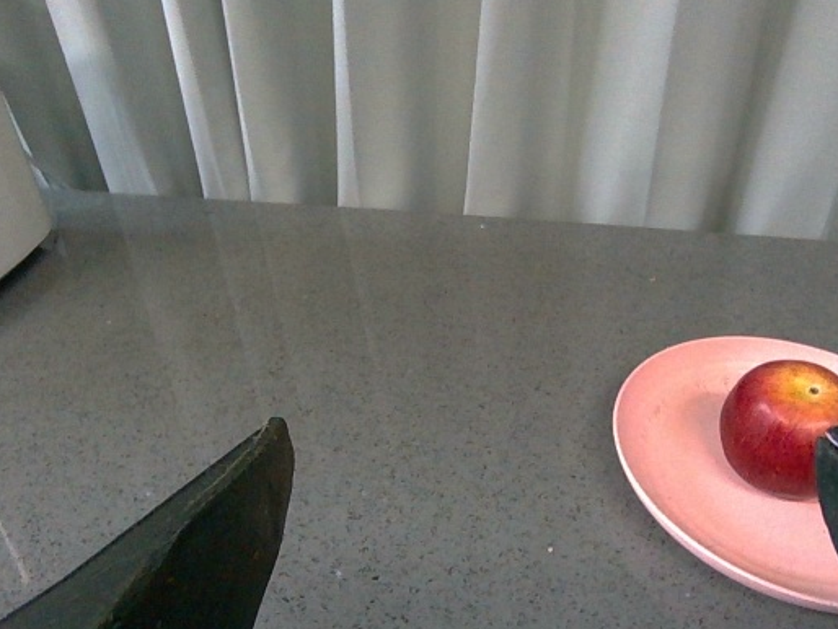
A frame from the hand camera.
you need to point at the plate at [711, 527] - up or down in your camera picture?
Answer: down
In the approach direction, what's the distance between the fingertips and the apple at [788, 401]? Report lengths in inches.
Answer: ~8 in
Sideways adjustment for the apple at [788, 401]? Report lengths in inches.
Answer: right by 6 in
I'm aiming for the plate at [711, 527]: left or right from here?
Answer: right
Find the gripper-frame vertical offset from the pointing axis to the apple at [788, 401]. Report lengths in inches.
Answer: down by 6 in
